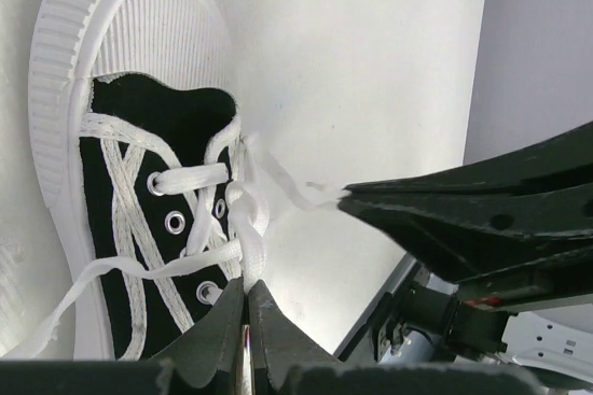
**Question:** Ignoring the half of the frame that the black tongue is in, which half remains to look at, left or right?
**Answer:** right

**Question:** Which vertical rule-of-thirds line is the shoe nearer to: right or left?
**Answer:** left

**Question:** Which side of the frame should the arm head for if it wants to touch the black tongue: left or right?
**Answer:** left

